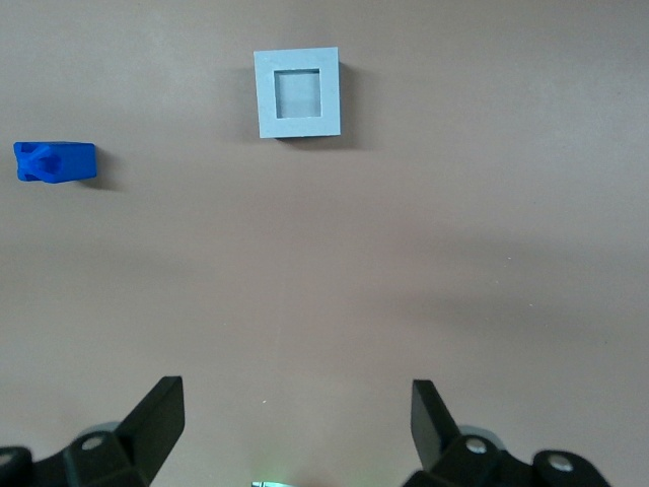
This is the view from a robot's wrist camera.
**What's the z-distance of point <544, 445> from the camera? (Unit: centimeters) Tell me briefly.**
Looking through the camera, point <544, 445> is about 60.8 centimeters away.

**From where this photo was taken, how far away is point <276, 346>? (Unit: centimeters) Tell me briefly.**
From where the picture was taken, point <276, 346> is about 59.0 centimeters away.

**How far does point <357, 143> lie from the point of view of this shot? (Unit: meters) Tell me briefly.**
In this image, the depth of point <357, 143> is roughly 0.513 meters.

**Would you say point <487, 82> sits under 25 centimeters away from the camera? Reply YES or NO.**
NO

